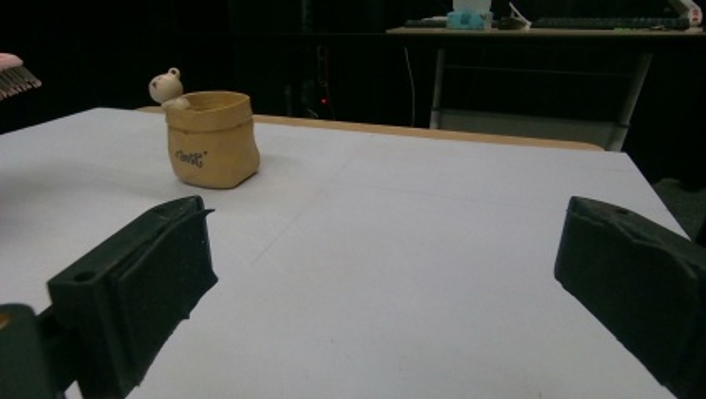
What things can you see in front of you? I can see a tan pot with a small animal figure on its rim, part of a bristled brush, a white-topped table, my dark gripper fingers, and another desk with items on it in the background.
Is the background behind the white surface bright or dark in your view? Mostly dark.
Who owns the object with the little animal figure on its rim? Can't tell from the photo.
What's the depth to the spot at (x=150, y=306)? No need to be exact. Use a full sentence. From the viewpoint of this photo, the spot at (x=150, y=306) is 7 centimetres away.
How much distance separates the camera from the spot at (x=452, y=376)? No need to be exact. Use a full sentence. The depth of the spot at (x=452, y=376) is 17 centimetres.
